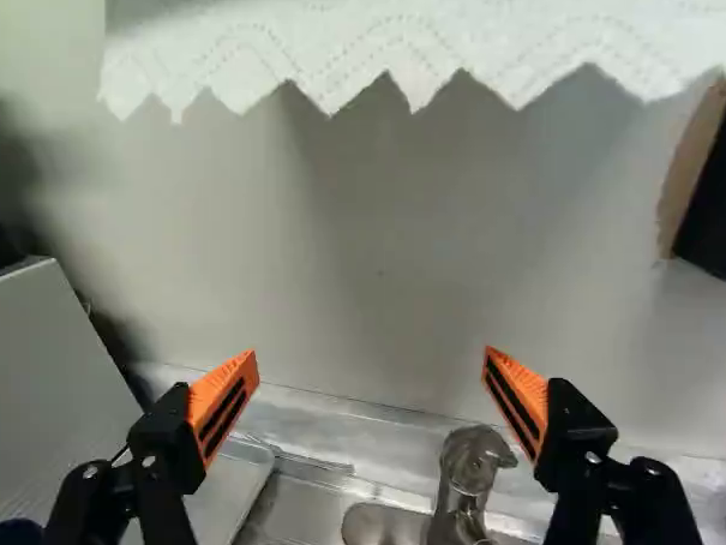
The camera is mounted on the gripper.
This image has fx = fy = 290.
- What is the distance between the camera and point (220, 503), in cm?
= 36.0
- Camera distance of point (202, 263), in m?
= 0.369
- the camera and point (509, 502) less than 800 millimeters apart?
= yes
